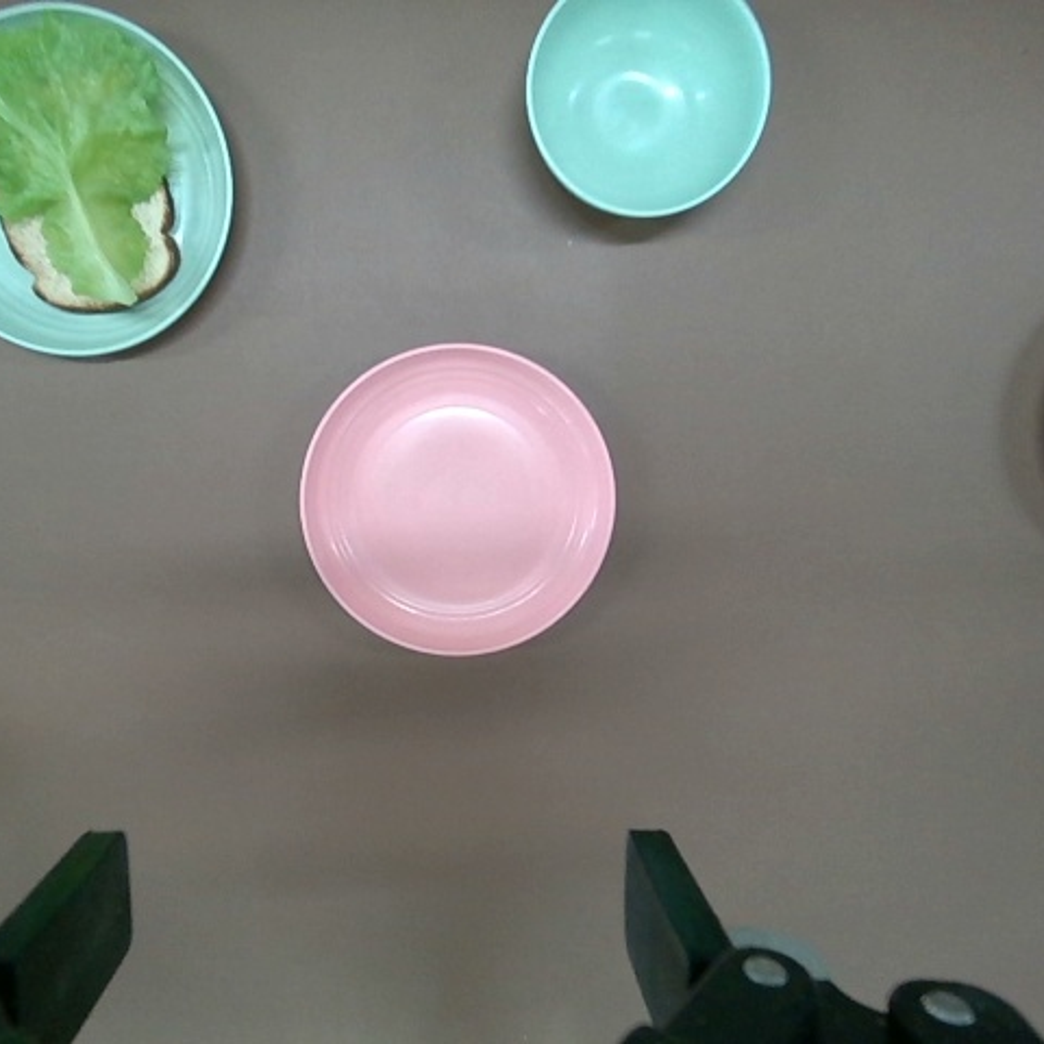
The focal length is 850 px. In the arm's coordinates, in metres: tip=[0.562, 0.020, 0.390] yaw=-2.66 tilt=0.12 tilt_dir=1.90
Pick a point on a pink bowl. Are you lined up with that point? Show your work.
Pink bowl: at (457, 479)
Where the gripper would land: (427, 504)
Offset right in the image ~ 0.020 m
Offset up in the image ~ 0.016 m
Image right, in the arm's axes = (cos(yaw), sin(yaw)) = (cos(-2.66), sin(-2.66)) = (-0.886, -0.463)
Image up, in the arm's axes = (-sin(yaw), cos(yaw)) = (0.463, -0.886)
Move = offset right * image right + offset up * image up = 0.020 * (-0.886, -0.463) + 0.016 * (0.463, -0.886) = (-0.010, -0.023) m
Goal = tip + move = (0.562, 0.020) + (-0.010, -0.023) = (0.552, -0.003) m
Distance to move = sqrt((-0.010)**2 + (-0.023)**2) = 0.025 m
Lined up (within 0.02 m)? 0.025 >= 0.02, so no
